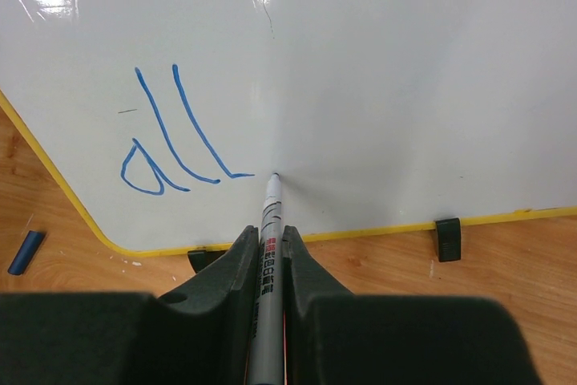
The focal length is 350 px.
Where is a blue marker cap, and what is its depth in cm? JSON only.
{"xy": [35, 237], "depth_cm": 30.6}
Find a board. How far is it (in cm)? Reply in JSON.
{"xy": [427, 111], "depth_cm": 16.5}
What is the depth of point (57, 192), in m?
0.324
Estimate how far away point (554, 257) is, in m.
0.210
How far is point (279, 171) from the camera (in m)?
0.193
